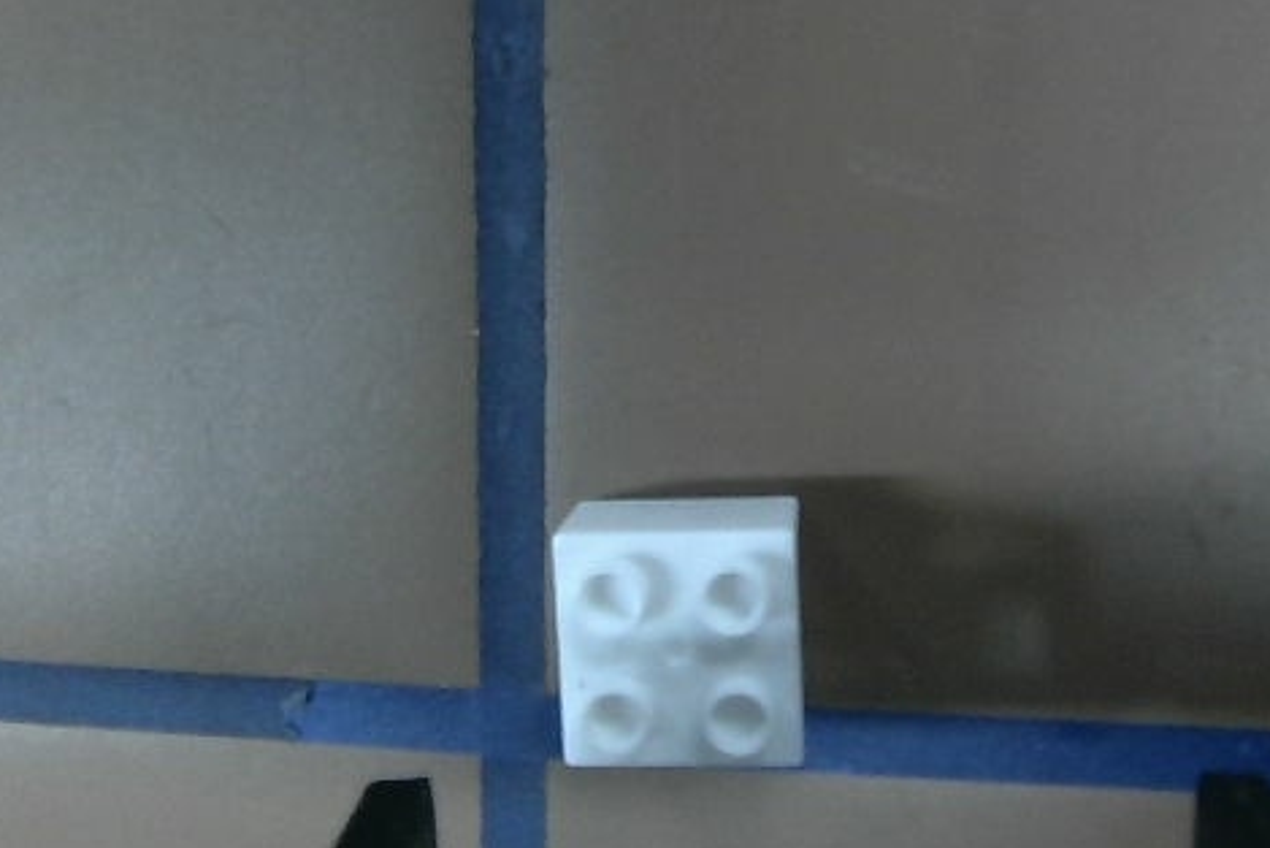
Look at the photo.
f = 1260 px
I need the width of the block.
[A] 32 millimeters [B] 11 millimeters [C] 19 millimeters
A
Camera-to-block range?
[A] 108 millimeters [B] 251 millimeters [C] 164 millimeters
C
